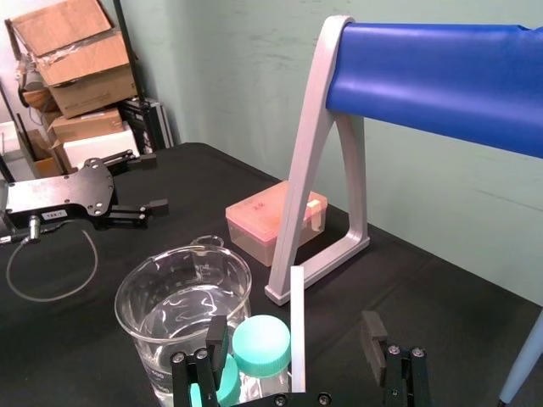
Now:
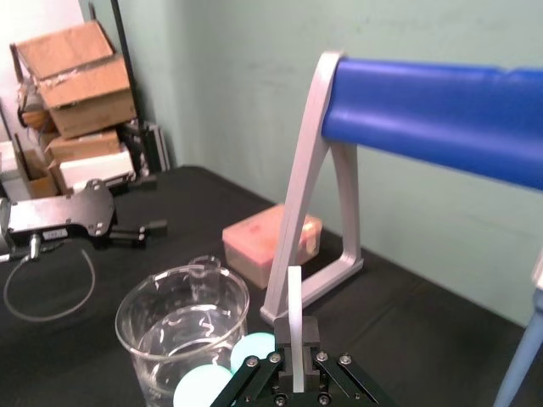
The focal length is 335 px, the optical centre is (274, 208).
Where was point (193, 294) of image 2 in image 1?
[196, 273]
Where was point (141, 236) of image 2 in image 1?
[141, 216]
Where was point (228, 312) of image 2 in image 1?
[231, 292]
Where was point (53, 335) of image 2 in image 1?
[58, 315]
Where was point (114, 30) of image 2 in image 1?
[111, 2]
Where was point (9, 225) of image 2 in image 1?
[7, 207]
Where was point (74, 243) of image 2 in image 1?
[74, 224]
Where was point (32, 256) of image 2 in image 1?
[32, 237]
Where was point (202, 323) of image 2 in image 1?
[204, 303]
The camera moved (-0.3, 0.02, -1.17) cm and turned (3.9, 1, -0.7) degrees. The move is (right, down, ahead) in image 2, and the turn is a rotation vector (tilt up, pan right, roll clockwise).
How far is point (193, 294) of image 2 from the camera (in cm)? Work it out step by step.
In image 1: (196, 273)
Lens distortion: small
With the camera's turn undone = (196, 273) rotated by (-3.9, -1, 0.7) degrees = (188, 296)
Disparity in x = 188 − 193 = -5 px, too small to triangulate
Depth ≈ 29.2 cm
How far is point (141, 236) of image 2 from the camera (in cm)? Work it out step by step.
In image 1: (141, 216)
Lens distortion: small
With the camera's turn undone = (141, 216) rotated by (-3.9, -1, 0.7) degrees = (133, 237)
Disparity in x = 133 − 141 = -8 px, too small to triangulate
Depth ≈ 35.1 cm
